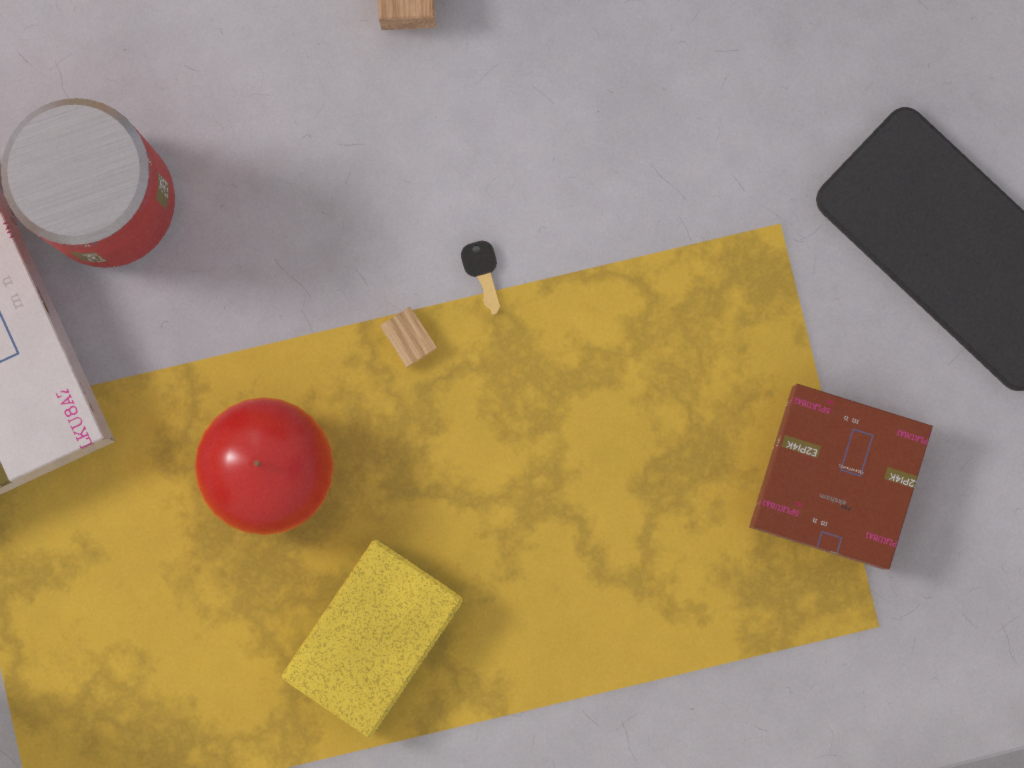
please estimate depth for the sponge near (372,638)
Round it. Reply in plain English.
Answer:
Roughly 4 feet from the viewpoint.
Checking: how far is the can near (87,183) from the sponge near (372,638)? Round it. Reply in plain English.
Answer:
The distance is about 1 foot.
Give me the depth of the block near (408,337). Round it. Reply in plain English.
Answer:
Somewhere near 5 feet.
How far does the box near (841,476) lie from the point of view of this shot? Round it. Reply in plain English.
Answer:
That's 5 feet.
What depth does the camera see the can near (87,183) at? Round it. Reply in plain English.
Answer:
I'd estimate 4 feet.
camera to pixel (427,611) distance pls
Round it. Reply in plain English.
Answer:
I'd estimate 5 feet.
